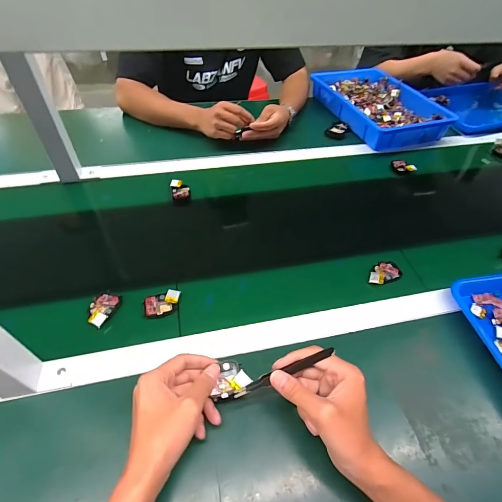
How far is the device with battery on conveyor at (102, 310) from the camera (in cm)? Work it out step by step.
Edge pixels: (113, 294), (90, 324)
True size ≈ 5.7 cm
Size in pixels = sqrt((113 - 90)^2 + (324 - 294)^2) = 38 px
Focal length ≈ 320 px
Distance from the camera = focal length * true size / size in pixels = 320 * 5.7 / 38 = 48.0 cm
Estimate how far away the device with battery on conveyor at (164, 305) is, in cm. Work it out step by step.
Edge pixels: (144, 307), (181, 293)
True size ≈ 6.1 cm
Size in pixels = sqrt((181 - 144)^2 + (307 - 293)^2) = 40 px
Distance from the camera = focal length * true size / size in pixels = 320 * 6.1 / 40 = 48.8 cm
